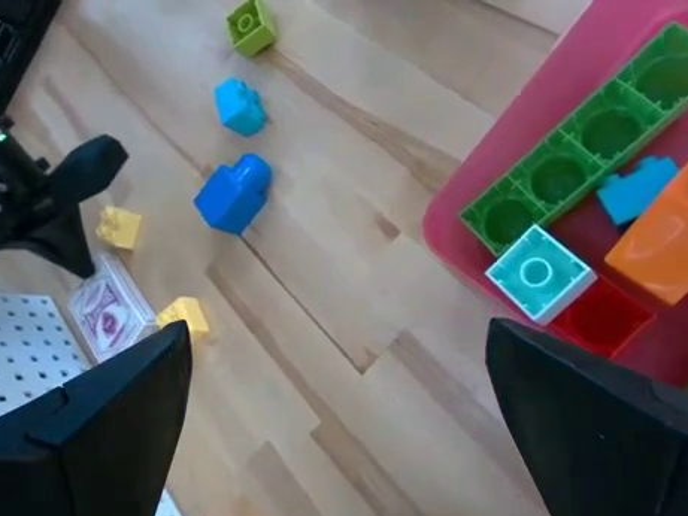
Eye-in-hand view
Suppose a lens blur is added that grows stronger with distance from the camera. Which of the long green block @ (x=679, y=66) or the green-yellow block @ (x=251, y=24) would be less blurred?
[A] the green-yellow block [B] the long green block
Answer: [B]
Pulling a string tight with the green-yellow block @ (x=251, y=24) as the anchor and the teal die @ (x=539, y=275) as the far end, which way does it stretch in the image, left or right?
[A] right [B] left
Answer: [A]
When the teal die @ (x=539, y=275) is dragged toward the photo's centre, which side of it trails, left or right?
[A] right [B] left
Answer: [A]
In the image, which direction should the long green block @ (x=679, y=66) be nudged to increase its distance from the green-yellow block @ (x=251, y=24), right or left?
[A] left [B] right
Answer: [B]
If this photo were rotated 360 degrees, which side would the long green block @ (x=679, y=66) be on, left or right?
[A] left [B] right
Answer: [B]
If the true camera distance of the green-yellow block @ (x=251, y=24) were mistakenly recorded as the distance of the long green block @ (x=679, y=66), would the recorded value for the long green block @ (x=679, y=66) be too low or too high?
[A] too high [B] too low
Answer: [A]
